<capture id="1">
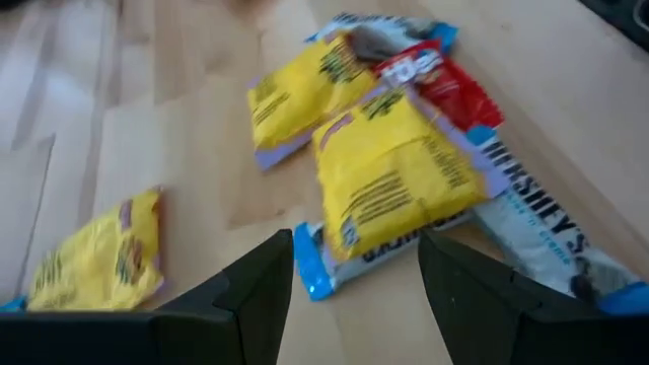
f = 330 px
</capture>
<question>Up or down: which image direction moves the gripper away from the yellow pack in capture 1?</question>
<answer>down</answer>
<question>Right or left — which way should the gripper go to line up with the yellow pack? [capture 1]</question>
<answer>left</answer>
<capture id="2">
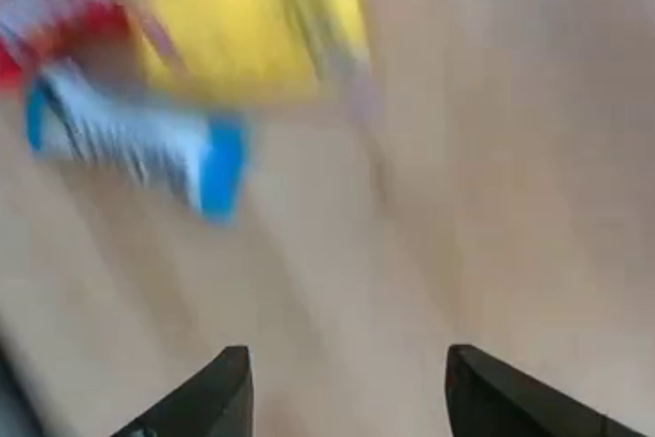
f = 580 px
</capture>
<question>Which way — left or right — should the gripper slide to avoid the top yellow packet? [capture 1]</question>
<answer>left</answer>
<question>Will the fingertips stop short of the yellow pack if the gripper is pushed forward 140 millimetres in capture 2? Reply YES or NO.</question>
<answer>NO</answer>
